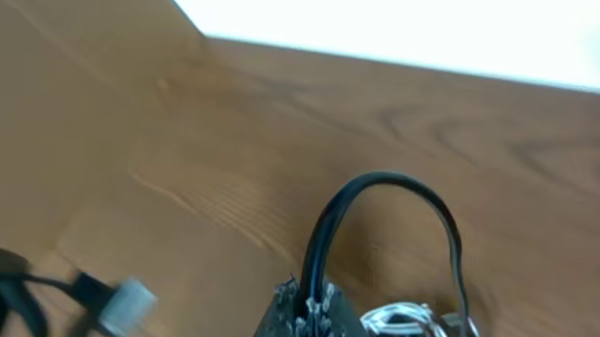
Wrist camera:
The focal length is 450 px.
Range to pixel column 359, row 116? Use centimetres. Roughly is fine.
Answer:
~68 centimetres.
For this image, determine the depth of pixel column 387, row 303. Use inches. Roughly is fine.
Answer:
~21 inches.
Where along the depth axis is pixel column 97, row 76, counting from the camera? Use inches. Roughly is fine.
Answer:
~34 inches.
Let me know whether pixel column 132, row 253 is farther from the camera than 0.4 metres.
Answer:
Yes.
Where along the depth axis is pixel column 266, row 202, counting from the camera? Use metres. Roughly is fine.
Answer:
~0.68 metres.
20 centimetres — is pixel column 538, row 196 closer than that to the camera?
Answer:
No.
